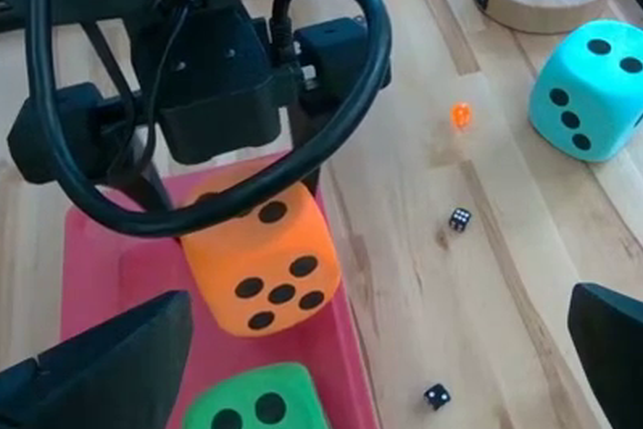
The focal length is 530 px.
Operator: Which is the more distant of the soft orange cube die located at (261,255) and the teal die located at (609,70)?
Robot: The teal die
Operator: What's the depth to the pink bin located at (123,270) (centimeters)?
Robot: 42.8 cm
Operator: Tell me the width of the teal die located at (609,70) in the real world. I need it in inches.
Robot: 3.3 in
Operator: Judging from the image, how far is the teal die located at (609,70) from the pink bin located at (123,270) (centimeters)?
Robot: 41.2 cm
